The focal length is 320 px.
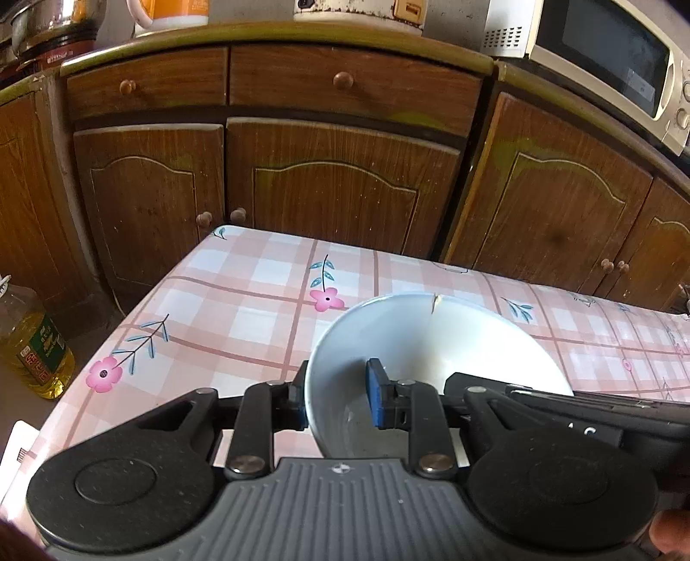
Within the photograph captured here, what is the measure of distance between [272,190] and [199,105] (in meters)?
0.187

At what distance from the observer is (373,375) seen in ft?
0.420

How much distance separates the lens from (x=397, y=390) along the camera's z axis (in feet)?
0.355

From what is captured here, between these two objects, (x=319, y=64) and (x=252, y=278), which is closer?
(x=252, y=278)

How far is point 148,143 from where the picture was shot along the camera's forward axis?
1.409ft

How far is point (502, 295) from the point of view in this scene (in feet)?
1.064

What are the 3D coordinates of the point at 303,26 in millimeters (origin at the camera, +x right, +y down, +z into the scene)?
(-51, -357, 315)

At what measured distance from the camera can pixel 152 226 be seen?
538mm

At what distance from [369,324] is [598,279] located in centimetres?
63.0

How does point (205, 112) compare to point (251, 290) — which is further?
point (205, 112)

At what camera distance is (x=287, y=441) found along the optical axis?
0.612 feet

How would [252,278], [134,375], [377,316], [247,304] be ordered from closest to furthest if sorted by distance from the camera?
1. [377,316]
2. [134,375]
3. [247,304]
4. [252,278]

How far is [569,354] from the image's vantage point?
0.274 m

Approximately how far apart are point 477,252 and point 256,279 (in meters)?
0.391

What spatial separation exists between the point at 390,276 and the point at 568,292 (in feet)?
0.865

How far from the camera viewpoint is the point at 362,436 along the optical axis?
141 mm

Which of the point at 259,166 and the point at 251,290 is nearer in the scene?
the point at 251,290

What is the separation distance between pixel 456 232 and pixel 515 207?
11.3 centimetres

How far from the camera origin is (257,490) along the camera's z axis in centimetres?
5.1

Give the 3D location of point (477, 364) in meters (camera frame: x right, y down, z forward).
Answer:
(0.073, 0.038, 0.161)

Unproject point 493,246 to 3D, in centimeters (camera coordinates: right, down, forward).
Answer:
(26.1, -8.2, 50.6)

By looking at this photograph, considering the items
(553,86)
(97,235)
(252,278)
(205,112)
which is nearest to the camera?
(252,278)

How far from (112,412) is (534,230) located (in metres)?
0.603
